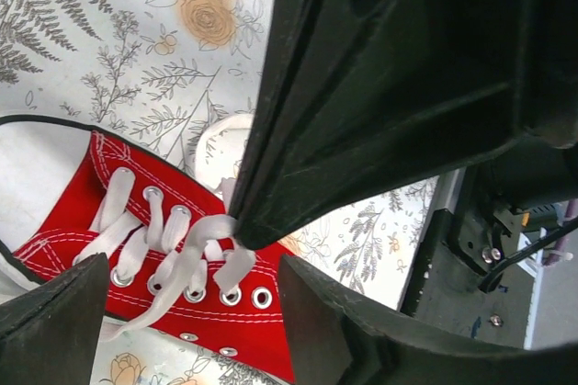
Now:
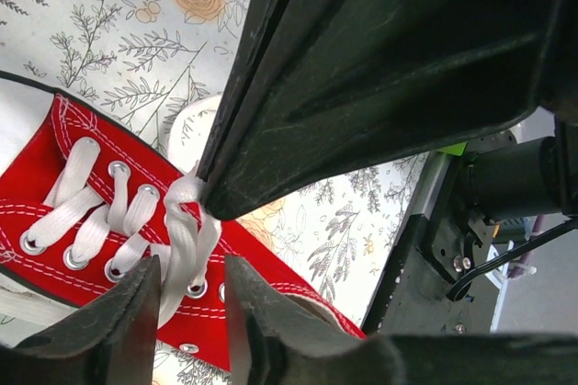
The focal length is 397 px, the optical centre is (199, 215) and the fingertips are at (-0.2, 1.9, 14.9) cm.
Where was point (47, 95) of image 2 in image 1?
[85, 132]
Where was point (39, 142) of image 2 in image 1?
[82, 176]
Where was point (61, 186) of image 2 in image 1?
[103, 212]
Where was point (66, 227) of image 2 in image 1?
[111, 249]
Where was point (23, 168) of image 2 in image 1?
[70, 200]
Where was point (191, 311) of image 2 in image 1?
[228, 317]
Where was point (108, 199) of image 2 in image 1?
[146, 221]
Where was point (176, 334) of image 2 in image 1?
[216, 339]
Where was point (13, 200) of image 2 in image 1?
[64, 229]
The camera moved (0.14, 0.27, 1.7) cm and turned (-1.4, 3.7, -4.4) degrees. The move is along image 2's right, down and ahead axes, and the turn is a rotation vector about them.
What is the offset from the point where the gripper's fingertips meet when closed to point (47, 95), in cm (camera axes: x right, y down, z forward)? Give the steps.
Match in image 1: (85, 132)
Lens distortion: small, but the point shifts too little to triangulate reliably
Depth by eye: about 16.4 cm
Right of the camera = (x - centre x) * depth / focal length = (47 - 199) * 16.4 / 397 = -6.3 cm
Down from the camera = (y - centre y) * depth / focal length = (95 - 215) * 16.4 / 397 = -5.0 cm
Offset = (right, down, depth) - fingertips = (-6.3, -5.0, 16.4) - (-0.2, 1.9, 14.9) = (-6.1, -6.9, 1.5) cm
Between the fingers? no
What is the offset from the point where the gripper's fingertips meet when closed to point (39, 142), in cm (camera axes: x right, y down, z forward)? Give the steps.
Match in image 1: (82, 176)
Lens distortion: small
Corrected for the turn = (82, 176) rotated by (1.4, -3.7, 4.4) degrees = (57, 155)
Parallax in x = 57 - 39 = 18 px
Pixels from centre = 57 - 199 = -142 px
Depth = (focal length * move right - pixels from centre * move ahead) / parallax = (397 * 0.14 - (-142) * 1.7) / 18 = (55.58 - (-241.4)) / 18 = 296.98 / 18 = 16.5 cm
Right of the camera = (x - centre x) * depth / focal length = (39 - 199) * 16.5 / 397 = -6.6 cm
Down from the camera = (y - centre y) * depth / focal length = (142 - 215) * 16.5 / 397 = -3.0 cm
Offset = (right, down, depth) - fingertips = (-6.6, -3.0, 16.5) - (-0.2, 1.9, 14.9) = (-6.4, -4.9, 1.6) cm
Between the fingers? no
